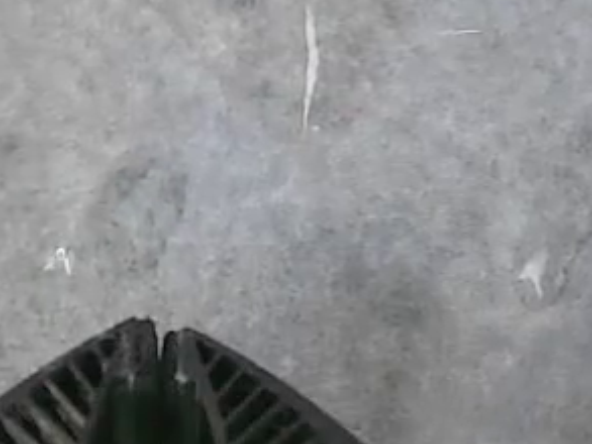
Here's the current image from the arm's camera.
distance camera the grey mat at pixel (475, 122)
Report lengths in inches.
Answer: It's about 7.3in away.
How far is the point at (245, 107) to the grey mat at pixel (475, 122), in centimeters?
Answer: The distance is about 4.6cm.
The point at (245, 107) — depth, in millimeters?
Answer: About 188mm.
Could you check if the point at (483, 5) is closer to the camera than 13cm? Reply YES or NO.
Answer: NO.
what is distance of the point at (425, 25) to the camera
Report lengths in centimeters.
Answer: The camera is 19.2cm from the point at (425, 25).
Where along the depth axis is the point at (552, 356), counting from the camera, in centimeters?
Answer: Looks like 17.0cm.
